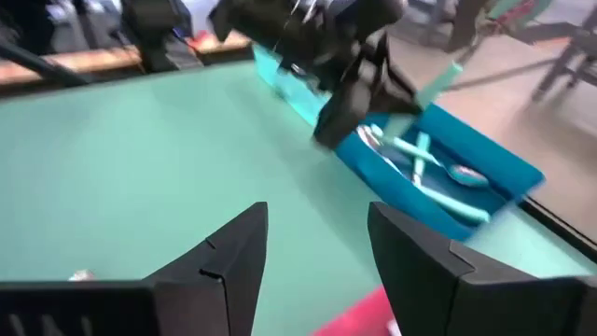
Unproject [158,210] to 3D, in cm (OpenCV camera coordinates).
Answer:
(-17.9, 5.0, 39.3)

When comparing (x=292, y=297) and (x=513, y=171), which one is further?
(x=513, y=171)

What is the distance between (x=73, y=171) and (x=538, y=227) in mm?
668

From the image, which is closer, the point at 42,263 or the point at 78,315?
the point at 78,315

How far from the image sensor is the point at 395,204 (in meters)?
0.420

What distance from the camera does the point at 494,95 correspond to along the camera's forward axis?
102.08 inches

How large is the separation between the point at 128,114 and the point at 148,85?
0.105 metres

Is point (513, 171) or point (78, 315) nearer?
point (78, 315)

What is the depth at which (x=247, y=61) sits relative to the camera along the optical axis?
0.724 metres

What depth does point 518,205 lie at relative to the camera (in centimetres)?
45.4

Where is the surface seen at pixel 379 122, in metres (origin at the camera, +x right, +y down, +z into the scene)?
(0.147, -0.087, 0.545)

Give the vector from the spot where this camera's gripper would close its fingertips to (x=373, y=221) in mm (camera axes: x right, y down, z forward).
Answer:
(16, -1, -5)

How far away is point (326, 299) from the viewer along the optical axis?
32.9cm

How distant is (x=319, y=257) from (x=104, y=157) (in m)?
0.352

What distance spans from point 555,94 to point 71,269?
3547 millimetres

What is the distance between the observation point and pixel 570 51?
2552 millimetres

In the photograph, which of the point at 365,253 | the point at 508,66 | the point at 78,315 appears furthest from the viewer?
the point at 508,66

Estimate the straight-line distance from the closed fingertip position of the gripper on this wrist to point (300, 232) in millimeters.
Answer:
284

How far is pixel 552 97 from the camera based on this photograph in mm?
2625

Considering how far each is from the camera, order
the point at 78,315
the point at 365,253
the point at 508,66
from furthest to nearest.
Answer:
the point at 508,66, the point at 365,253, the point at 78,315

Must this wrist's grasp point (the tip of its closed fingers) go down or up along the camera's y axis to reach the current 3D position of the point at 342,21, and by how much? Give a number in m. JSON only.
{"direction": "up", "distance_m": 0.142}

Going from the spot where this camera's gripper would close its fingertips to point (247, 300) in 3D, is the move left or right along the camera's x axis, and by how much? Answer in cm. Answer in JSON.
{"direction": "left", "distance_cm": 2.3}

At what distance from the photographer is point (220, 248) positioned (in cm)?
7.0

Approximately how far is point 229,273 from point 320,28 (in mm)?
237

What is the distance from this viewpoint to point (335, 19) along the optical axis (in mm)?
252

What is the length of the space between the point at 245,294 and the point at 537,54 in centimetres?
446.5

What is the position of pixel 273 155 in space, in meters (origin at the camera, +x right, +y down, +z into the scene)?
(-0.036, -0.025, 0.488)
